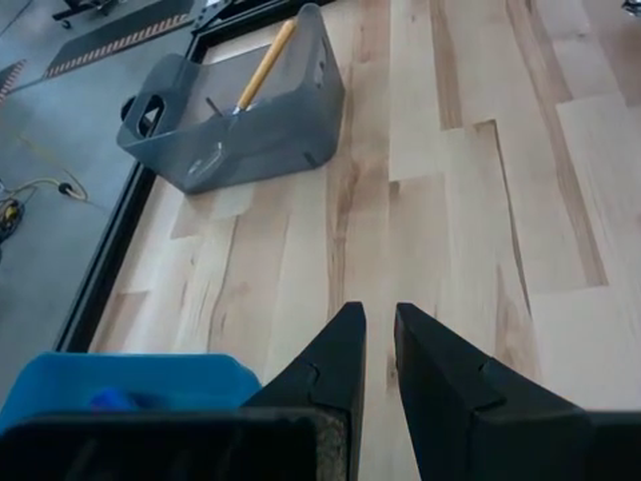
* **nearer of pixel (222, 44) and pixel (566, 295):** Pixel (566, 295)
* **nearer of pixel (48, 358) and pixel (39, 106):** Pixel (48, 358)
* **nearer of pixel (15, 115) and pixel (7, 255):** Pixel (7, 255)
* **distance camera to pixel (633, 79):** 30.4 centimetres
